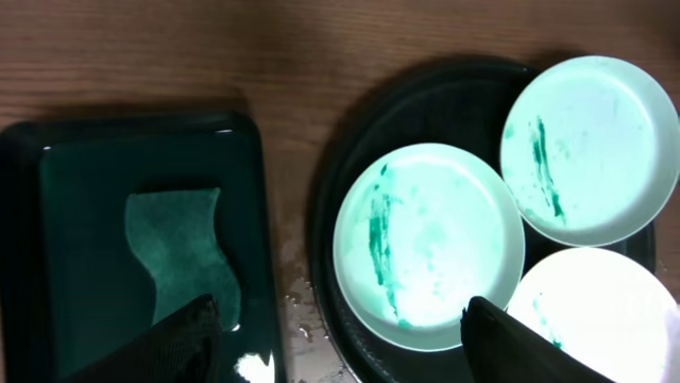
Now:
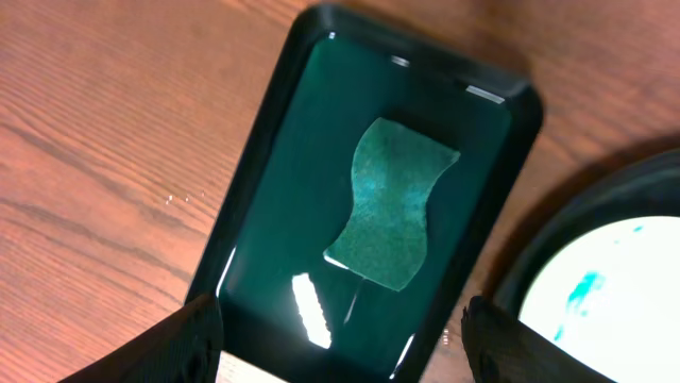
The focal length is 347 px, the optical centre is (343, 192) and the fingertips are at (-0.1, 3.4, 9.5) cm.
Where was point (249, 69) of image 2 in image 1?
out of view
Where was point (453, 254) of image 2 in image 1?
[267, 268]
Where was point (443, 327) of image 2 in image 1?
[281, 334]
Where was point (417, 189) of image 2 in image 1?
[198, 236]
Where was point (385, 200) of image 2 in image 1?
[173, 260]
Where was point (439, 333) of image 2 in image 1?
[282, 341]
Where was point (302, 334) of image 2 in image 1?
out of view
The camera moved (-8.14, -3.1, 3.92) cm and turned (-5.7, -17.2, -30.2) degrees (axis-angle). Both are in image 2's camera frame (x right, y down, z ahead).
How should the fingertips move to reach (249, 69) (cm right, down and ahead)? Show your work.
In image 1: out of view, so can't triangulate
Estimated depth ≈ 29.1 cm
Right of the camera = (x − centre x) × depth ÷ focal length = (249 − 343) × 29.1 ÷ 347 = -7.9 cm
Down from the camera = (y − centre y) × depth ÷ focal length = (69 − 192) × 29.1 ÷ 347 = -10.3 cm
From the fingertips = (right, down, depth) − fingertips = (-7.9, -10.3, 29.1) − (-0.1, 3.4, 9.5) = (-7.8, -13.7, 19.6) cm
Between the fingers? no
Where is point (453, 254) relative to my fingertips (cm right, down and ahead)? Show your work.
In image 1: (267, 268)
Lens distortion: small
With the camera's turn undone = (267, 268) rotated by (5.7, 17.2, 30.2) degrees = (350, 212)
Shift in x = 350 − 453 = -103 px
Pixels from centre = 350 − 343 = 7 px
Depth = (focal length × move right − pixels from centre × move ahead) ÷ shift = (347 × (-8.14) − 7 × 3.92) ÷ (-103) = (-2824.58 − 27.44) ÷ (-103) = -2852.02 ÷ (-103) = 27.7 cm
Right of the camera = (x − centre x) × depth ÷ focal length = (453 − 343) × 27.7 ÷ 347 = 8.8 cm
Down from the camera = (y − centre y) × depth ÷ focal length = (254 − 192) × 27.7 ÷ 347 = 4.9 cm
From the fingertips = (right, down, depth) − fingertips = (8.8, 4.9, 27.7) − (-0.1, 3.4, 9.5) = (8.9, 1.5, 18.2) cm
Between the fingers? no
